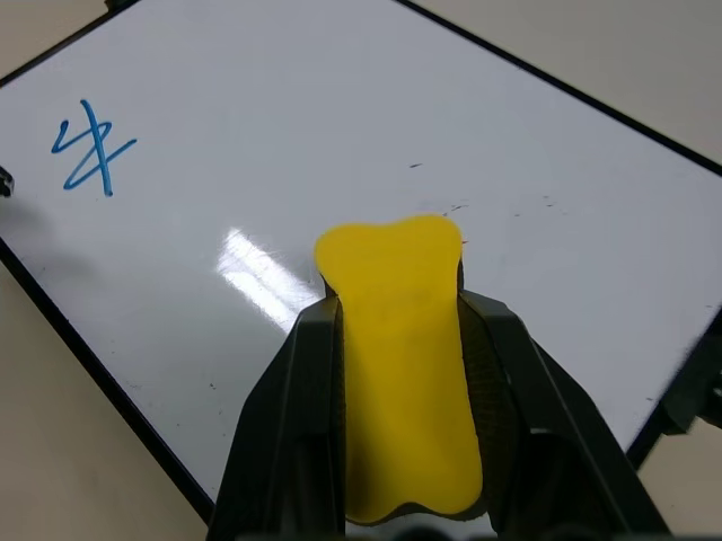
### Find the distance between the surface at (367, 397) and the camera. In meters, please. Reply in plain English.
Maybe 0.091 metres.

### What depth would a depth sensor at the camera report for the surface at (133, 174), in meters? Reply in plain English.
Roughly 0.175 metres.

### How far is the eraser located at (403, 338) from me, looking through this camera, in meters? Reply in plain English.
That's 0.096 metres.

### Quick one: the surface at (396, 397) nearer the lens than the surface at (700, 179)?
Yes.

